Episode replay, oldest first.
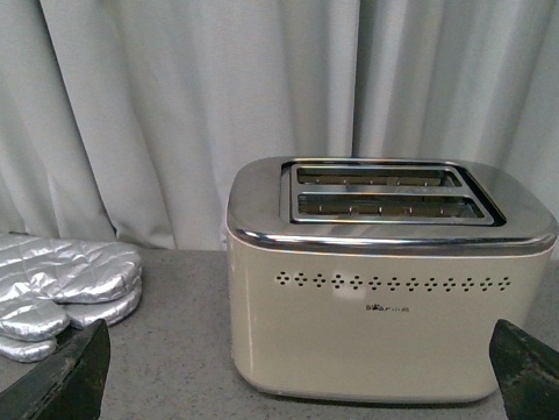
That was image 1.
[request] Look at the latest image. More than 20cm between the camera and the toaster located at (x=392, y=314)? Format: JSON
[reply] {"answer": true}
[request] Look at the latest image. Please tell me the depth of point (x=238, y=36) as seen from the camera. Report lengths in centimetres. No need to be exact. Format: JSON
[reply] {"answer_cm": 48}
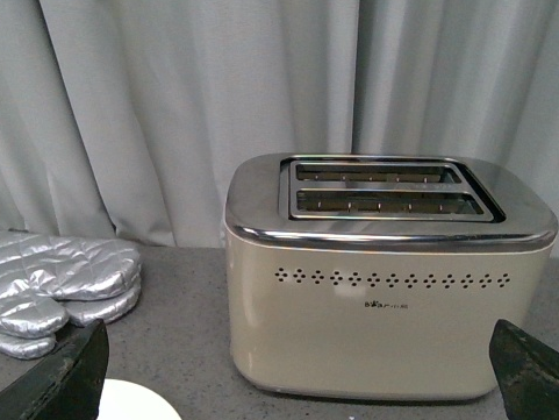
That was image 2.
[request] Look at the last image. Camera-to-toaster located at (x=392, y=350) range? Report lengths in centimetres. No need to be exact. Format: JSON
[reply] {"answer_cm": 36}
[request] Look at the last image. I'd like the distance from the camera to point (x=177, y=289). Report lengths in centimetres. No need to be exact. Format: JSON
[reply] {"answer_cm": 54}
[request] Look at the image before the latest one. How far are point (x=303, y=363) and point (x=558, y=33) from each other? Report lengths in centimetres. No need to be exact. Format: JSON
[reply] {"answer_cm": 46}
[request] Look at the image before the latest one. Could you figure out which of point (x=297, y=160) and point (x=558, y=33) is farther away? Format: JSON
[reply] {"answer": "point (x=558, y=33)"}
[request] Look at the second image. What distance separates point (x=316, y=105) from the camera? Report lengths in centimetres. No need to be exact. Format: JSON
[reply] {"answer_cm": 55}
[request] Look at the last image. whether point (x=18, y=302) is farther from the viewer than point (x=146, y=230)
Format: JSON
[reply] {"answer": false}
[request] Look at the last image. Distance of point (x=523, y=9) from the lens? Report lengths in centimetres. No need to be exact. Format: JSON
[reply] {"answer_cm": 49}
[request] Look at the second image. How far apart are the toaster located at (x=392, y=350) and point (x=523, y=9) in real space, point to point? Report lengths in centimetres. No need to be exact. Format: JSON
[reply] {"answer_cm": 37}
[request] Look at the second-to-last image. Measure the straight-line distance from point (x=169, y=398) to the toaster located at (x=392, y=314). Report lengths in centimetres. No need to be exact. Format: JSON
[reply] {"answer_cm": 22}
